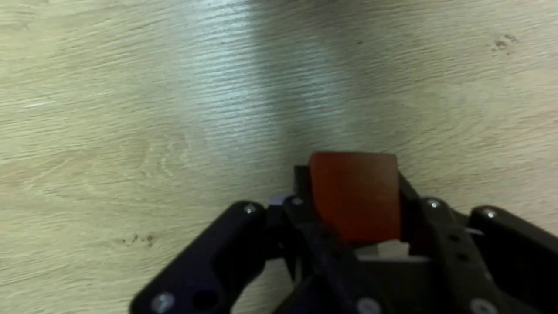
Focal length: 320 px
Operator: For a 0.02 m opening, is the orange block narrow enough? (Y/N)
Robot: N
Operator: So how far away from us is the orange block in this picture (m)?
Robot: 0.139 m
